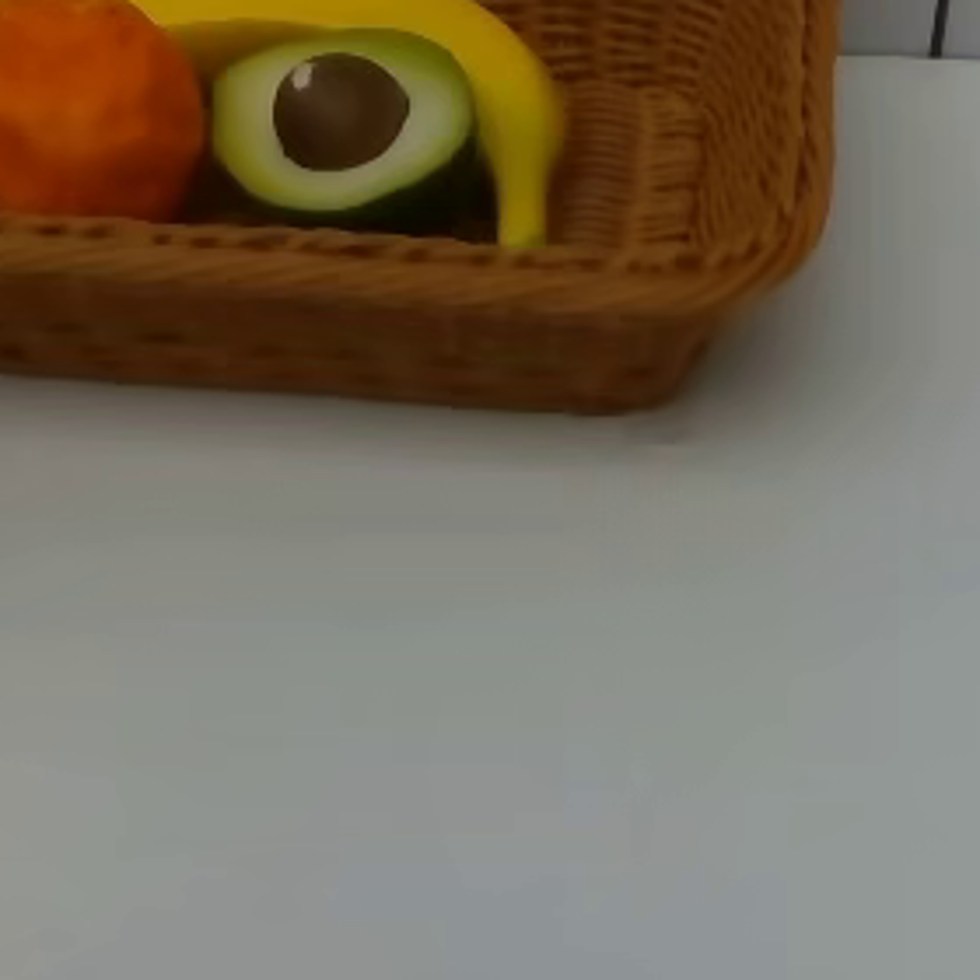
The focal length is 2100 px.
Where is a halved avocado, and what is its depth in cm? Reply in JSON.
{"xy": [341, 131], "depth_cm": 55.6}
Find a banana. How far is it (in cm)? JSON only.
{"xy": [225, 8], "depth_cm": 60.1}
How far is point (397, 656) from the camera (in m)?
0.504
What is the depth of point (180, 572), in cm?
52.4
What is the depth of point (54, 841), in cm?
46.7
